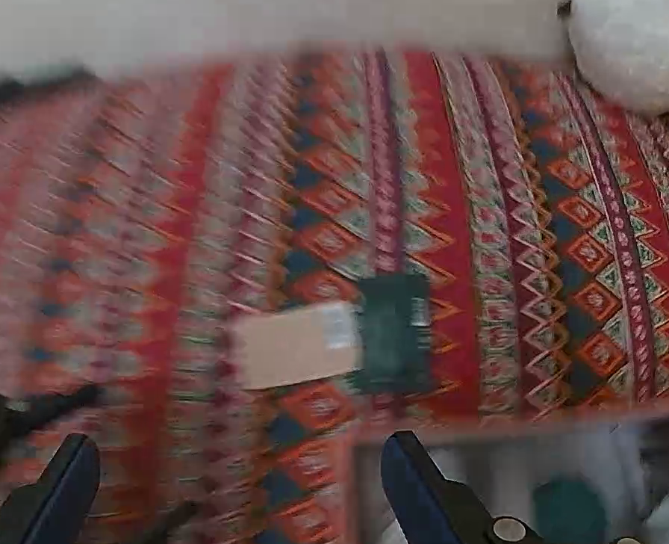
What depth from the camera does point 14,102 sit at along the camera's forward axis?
45.9 centimetres

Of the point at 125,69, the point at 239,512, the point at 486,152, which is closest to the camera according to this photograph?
the point at 239,512

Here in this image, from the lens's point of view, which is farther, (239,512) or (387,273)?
(387,273)

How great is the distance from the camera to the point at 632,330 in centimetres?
30.2

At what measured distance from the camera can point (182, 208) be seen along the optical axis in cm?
35.9

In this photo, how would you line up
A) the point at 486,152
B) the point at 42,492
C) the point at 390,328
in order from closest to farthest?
the point at 42,492, the point at 390,328, the point at 486,152

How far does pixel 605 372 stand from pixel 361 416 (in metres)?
0.185

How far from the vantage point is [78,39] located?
439mm

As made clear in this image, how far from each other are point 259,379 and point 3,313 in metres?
0.244

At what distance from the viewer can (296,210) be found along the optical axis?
352 millimetres

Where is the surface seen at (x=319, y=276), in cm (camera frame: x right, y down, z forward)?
(-1.0, 0.3, 32.8)

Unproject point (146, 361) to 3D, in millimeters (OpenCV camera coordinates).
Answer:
(-132, 62, 304)

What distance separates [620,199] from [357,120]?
0.802ft

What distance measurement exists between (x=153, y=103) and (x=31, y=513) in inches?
17.31

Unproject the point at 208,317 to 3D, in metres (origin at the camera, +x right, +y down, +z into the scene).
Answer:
(-0.089, 0.031, 0.317)

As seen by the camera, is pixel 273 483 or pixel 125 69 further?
pixel 125 69

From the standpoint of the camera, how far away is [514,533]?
2.78 inches

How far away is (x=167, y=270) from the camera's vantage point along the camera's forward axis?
336 mm

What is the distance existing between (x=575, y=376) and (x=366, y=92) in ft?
0.966

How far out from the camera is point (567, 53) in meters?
0.431

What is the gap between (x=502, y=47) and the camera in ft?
1.458

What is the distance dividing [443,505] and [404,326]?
23.2cm

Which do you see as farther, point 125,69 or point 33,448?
point 125,69
